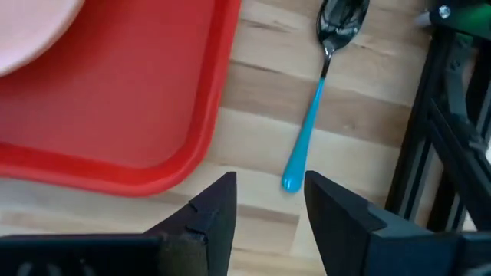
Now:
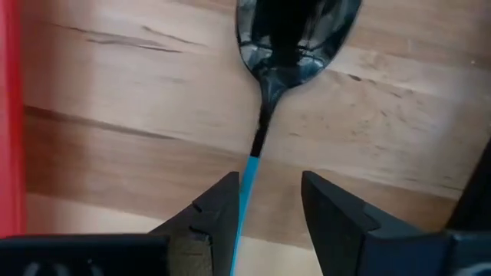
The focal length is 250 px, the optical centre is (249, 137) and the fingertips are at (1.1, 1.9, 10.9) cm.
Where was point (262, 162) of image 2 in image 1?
[325, 86]
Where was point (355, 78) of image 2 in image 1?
[363, 47]
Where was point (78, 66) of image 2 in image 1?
[241, 37]
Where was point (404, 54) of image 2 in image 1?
[383, 37]
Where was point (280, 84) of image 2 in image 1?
[332, 47]
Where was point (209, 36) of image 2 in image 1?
[301, 26]
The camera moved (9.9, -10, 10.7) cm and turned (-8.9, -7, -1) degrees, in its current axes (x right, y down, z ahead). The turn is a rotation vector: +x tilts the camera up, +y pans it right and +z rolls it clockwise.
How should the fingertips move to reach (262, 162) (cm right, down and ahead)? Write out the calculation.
Same point in image 1: (325, 86)
Lens distortion: small
Corrected for the turn = (325, 86) rotated by (8.9, 7, 1) degrees = (366, 42)
Disparity in y = 42 - 162 = -120 px
Pixels from centre = 42 - 137 = -95 px
Depth = (focal length × move down - pixels from centre × move ahead) / disparity = (250 × (-10) - (-95) × 10.7) / (-120) = (-2500 - (-1016.5)) / (-120) = -1483.5 / (-120) = 12.4 cm
Right of the camera = (x - centre x) × depth / focal length = (262 - 249) × 12.4 / 250 = 0.6 cm
Down from the camera = (y - centre y) × depth / focal length = (162 - 137) × 12.4 / 250 = 1.2 cm
Offset = (right, down, depth) - fingertips = (0.6, 1.2, 12.4) - (1.1, 1.9, 10.9) = (-0.5, -0.7, 1.5) cm
Is that point where the fingertips would close? no
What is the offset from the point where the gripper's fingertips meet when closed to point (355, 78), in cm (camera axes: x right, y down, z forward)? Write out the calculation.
Same point in image 1: (363, 47)
Lens distortion: small
Corrected for the turn = (363, 47) rotated by (8.9, 7, 1) degrees = (415, -6)
Disparity in y = -6 - 78 = -84 px
Pixels from centre = -6 - 137 = -143 px
Depth = (focal length × move down - pixels from centre × move ahead) / disparity = (250 × (-10) - (-143) × 10.7) / (-84) = (-2500 - (-1530.1)) / (-84) = -969.9 / (-84) = 11.5 cm
Right of the camera = (x - centre x) × depth / focal length = (355 - 249) × 11.5 / 250 = 4.9 cm
Down from the camera = (y - centre y) × depth / focal length = (78 - 137) × 11.5 / 250 = -2.7 cm
Offset = (right, down, depth) - fingertips = (4.9, -2.7, 11.5) - (1.1, 1.9, 10.9) = (3.8, -4.6, 0.6) cm
Is that point where the fingertips would close? no
